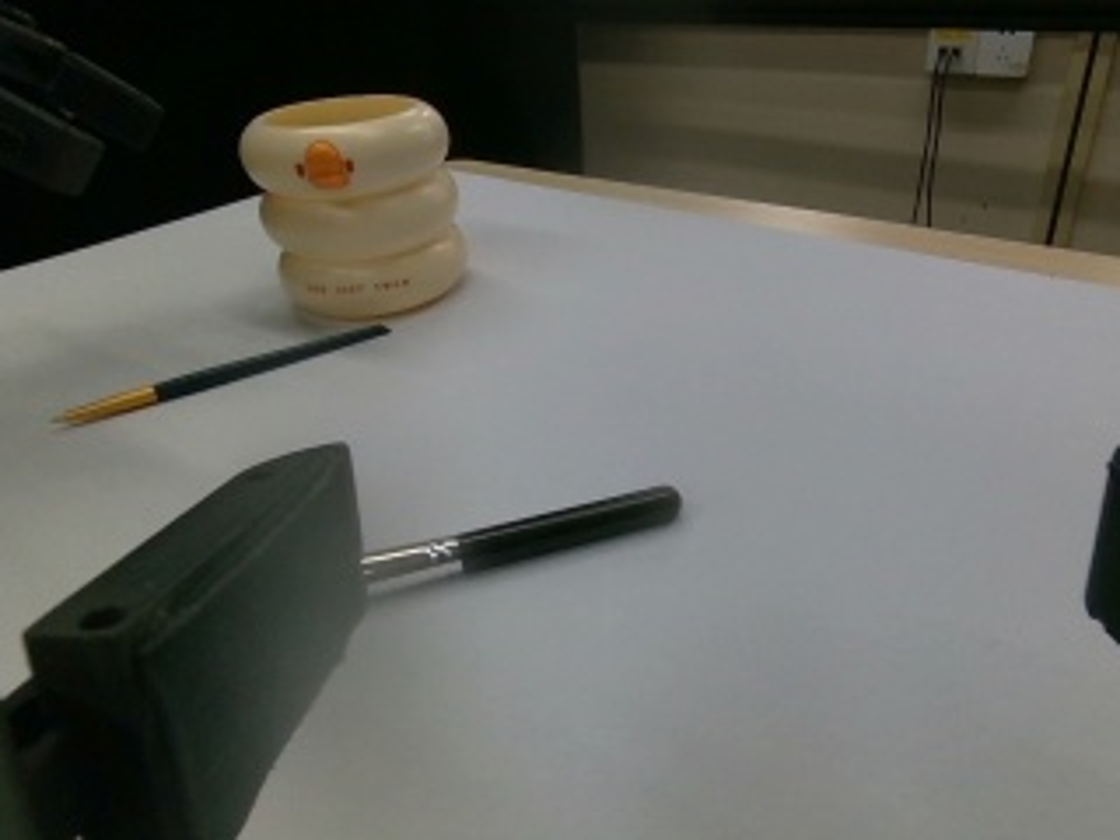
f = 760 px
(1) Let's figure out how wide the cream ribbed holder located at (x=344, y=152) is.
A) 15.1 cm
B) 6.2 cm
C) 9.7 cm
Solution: C
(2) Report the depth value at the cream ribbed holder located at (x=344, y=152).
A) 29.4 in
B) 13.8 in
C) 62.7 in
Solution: B
